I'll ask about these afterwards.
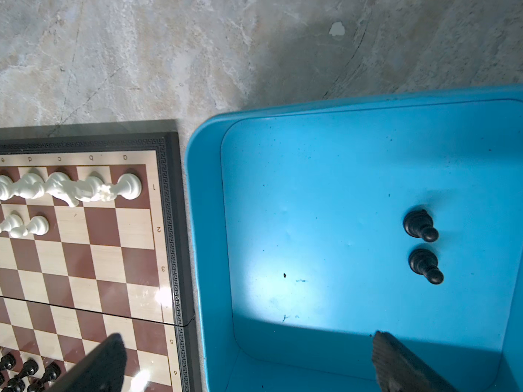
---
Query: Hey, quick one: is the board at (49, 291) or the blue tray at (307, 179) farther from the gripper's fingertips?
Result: the board
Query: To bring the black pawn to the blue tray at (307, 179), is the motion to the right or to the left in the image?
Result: left
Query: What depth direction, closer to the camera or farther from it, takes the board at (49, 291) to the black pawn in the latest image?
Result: closer
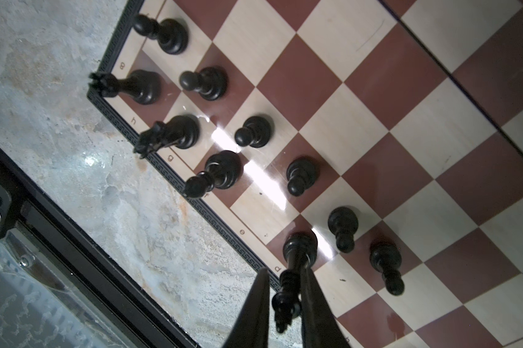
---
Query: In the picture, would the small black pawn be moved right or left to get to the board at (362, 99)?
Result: right
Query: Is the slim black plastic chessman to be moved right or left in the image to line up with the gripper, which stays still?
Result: right
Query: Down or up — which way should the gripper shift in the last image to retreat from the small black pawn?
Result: down
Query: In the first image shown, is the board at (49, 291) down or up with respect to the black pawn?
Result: down
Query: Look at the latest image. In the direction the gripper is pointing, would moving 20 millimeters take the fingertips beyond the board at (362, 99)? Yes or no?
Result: no
